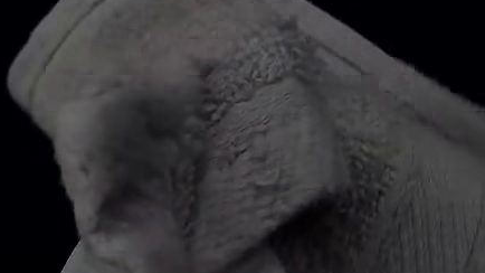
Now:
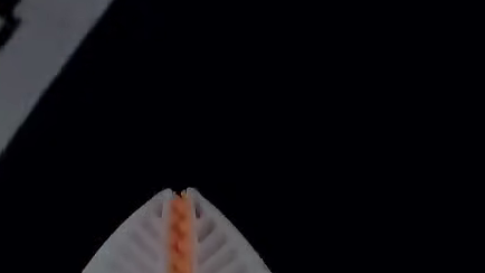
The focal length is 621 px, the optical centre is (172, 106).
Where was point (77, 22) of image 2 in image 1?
out of view
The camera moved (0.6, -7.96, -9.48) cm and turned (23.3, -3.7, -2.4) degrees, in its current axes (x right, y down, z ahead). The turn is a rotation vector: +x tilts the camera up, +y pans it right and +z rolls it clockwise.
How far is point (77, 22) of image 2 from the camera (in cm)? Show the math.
Same point in image 1: out of view, so can't triangulate
Estimated depth ≈ 66.4 cm
